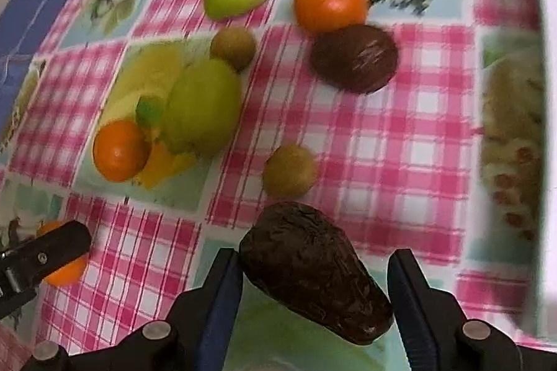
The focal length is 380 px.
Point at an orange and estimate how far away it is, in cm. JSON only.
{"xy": [329, 2], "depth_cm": 17.2}
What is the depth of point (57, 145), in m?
0.249
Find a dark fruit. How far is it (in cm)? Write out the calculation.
Position in the image: (298, 256)
Endpoints: (295, 312), (347, 238)
Apparent size = sqrt((347 - 295)^2 + (312 - 238)^2) = 90 px
Real size ≈ 2.8 cm
Depth = focal length * real size / apparent size = 380 * 2.8 / 90 = 11.8 cm
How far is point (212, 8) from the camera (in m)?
0.218
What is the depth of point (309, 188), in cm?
16.6
